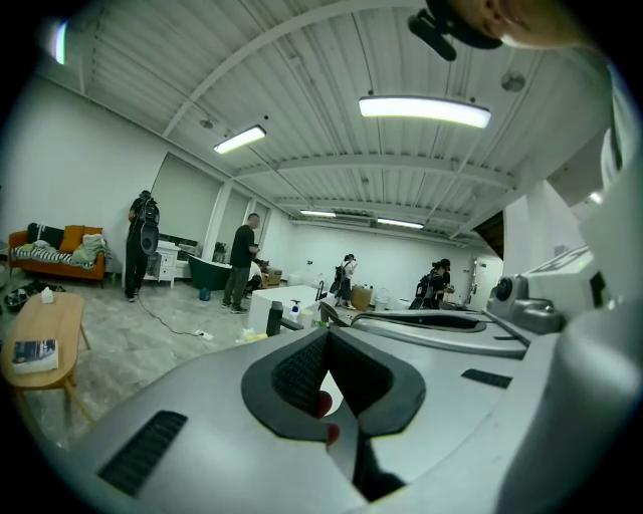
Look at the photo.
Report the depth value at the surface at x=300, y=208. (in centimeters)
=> Approximately 471.2 cm
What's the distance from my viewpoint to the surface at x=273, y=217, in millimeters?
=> Approximately 4864 mm
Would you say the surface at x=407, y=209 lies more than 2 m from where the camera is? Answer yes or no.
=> Yes
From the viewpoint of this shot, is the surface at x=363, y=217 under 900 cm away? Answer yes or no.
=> Yes
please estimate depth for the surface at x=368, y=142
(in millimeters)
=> Approximately 1805 mm
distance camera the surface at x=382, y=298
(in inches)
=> Approximately 171.0 in
